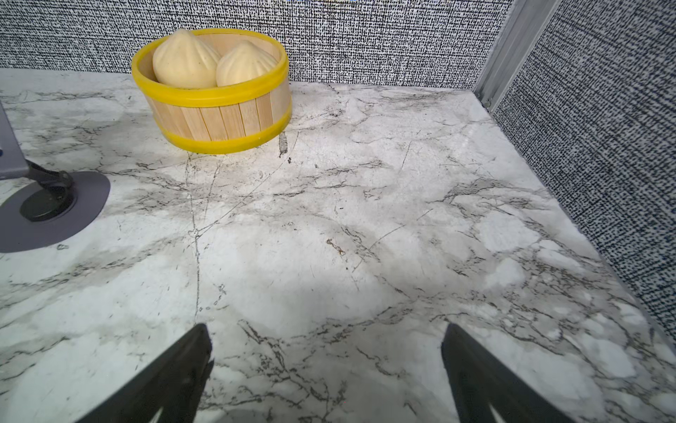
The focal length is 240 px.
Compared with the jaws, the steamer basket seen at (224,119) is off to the left.
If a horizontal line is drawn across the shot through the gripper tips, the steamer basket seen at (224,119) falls above it.
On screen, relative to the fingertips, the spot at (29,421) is lower.
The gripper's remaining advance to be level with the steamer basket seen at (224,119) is 187mm.
